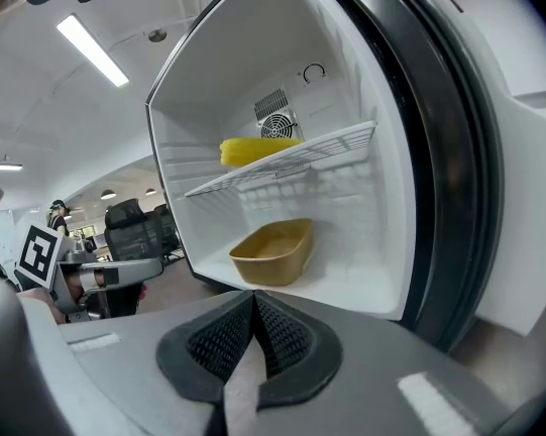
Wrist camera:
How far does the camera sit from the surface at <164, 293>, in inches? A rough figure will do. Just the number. 13
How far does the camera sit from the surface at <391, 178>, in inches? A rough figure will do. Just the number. 4
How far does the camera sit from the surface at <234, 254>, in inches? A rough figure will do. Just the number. 10
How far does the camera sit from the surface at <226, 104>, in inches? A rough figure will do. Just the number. 14
